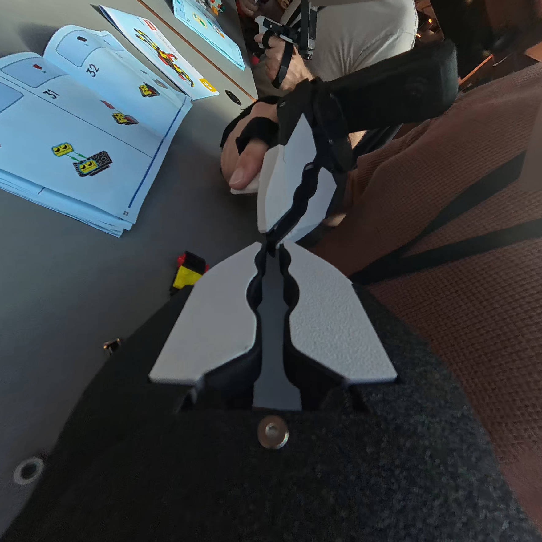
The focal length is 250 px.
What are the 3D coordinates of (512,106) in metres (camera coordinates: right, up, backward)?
(0.209, 0.143, -0.205)

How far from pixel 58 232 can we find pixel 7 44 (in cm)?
16.7

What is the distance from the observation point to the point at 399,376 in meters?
0.064

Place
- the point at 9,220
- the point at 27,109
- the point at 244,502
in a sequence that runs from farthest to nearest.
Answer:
the point at 27,109, the point at 9,220, the point at 244,502

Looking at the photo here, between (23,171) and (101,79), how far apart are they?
13.3cm

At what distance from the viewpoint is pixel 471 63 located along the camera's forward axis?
398.8cm

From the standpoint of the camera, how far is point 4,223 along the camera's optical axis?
125 millimetres

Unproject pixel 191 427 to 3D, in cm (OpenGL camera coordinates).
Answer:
(-1.6, -3.1, -5.2)

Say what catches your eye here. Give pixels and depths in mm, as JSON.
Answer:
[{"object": "open instruction booklet", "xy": [75, 131], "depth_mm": 162}]

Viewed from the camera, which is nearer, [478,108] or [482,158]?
[482,158]

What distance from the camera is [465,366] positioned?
16.4 centimetres

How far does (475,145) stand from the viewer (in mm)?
210

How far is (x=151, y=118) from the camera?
23.1cm

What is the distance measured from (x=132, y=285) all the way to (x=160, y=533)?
0.135m

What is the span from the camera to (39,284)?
0.403 feet

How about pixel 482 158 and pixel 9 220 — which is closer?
pixel 9 220

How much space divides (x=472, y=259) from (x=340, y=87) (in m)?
0.171

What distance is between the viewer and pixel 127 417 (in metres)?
0.057
